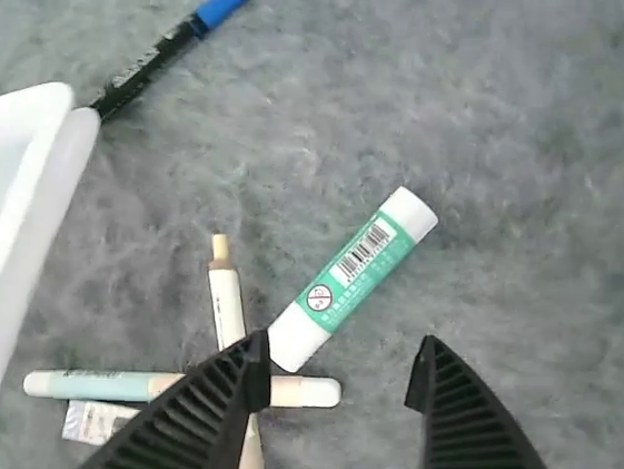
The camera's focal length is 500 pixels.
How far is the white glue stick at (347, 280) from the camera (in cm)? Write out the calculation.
Real size ≈ 1.9 cm
Edges: (329, 263), (365, 297)
Size in pixels = √((365 - 329)² + (297 - 263)²) = 50 px
Depth = focal length × real size / size in pixels = 500 × 1.9 / 50 = 19.0 cm
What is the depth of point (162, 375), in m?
0.215
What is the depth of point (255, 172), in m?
0.216
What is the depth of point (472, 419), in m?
0.099
